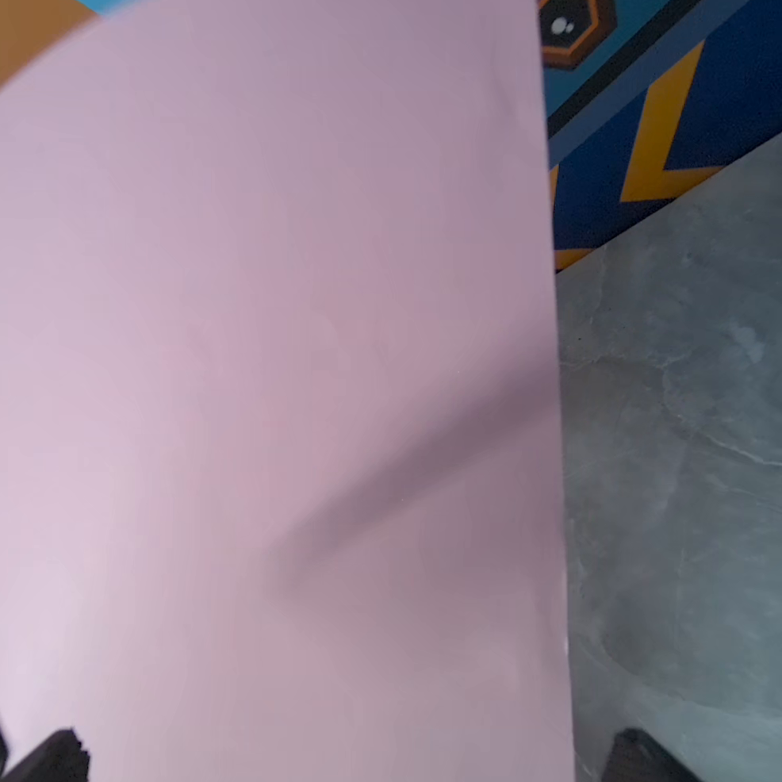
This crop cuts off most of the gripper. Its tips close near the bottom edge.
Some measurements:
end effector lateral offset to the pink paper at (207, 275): Left by 0.034 meters.
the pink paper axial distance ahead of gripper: 0.068 meters.
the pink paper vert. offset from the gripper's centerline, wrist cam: Up by 0.067 meters.
